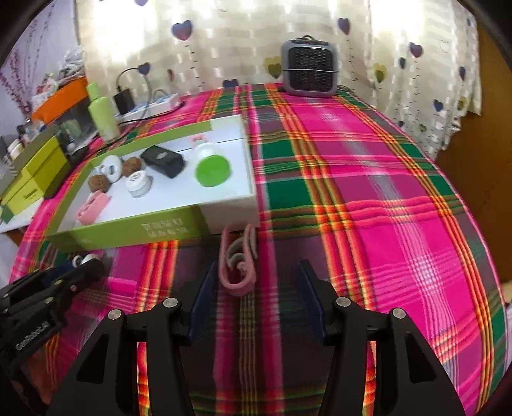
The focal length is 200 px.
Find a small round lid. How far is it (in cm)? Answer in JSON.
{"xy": [214, 169], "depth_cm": 17.5}
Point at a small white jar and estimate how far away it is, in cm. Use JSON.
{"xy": [139, 181], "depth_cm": 18.1}
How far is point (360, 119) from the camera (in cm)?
27.5
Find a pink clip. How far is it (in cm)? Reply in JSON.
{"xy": [240, 253], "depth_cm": 13.6}
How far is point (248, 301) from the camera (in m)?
0.117
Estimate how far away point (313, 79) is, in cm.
31.8
